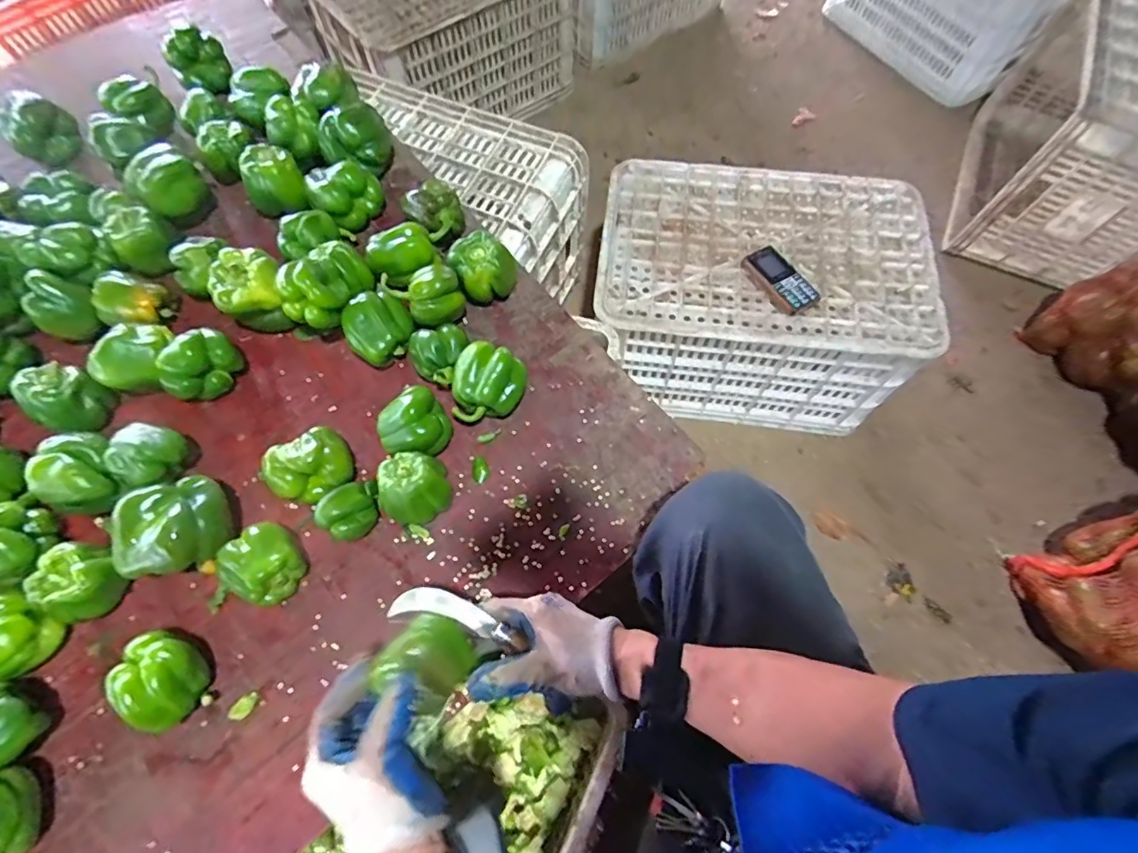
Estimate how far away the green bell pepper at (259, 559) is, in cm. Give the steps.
Edge pixels: (214, 564), (309, 564)
Physical span: about 9.8 cm
Apparent span = 309 - 214 = 95 px
Focal length: about 520 px
Distance = focal length * physical span / apparent span = 520 * 9.8 / 95 = 53.6 cm
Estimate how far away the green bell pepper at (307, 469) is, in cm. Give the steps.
Edge pixels: (269, 489), (346, 441)
Physical span: about 9.9 cm
Apparent span = sqrt((346 - 269)^2 + (489 - 441)^2) = 91 px
Distance = focal length * physical span / apparent span = 520 * 9.9 / 91 = 56.6 cm
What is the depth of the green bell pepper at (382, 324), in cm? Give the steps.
Edge pixels: (378, 290), (378, 368)
Physical span: about 9.6 cm
Apparent span = 368 - 290 = 78 px
Distance = focal length * physical span / apparent span = 520 * 9.6 / 78 = 64.0 cm
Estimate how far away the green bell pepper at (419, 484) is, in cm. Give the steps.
Edge pixels: (377, 488), (453, 488)
Physical span: about 8.3 cm
Apparent span = 453 - 377 = 76 px
Distance = focal length * physical span / apparent span = 520 * 8.3 / 76 = 56.8 cm
